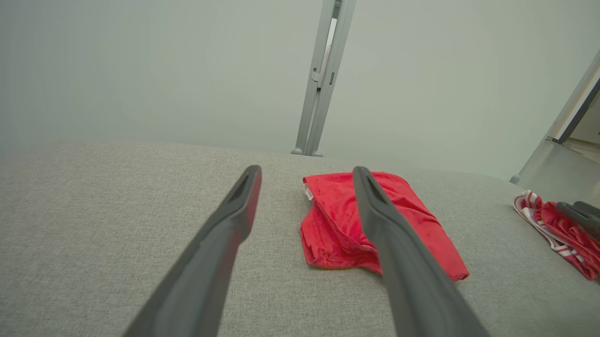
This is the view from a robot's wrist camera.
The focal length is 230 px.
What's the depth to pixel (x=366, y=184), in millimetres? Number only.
93
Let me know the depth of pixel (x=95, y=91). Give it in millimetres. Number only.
601
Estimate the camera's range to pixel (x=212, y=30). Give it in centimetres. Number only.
57.6
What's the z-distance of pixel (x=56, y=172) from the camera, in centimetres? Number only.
28.7
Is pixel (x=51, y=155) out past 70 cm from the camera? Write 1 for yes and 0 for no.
0
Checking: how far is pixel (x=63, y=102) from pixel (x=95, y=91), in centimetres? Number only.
10.1
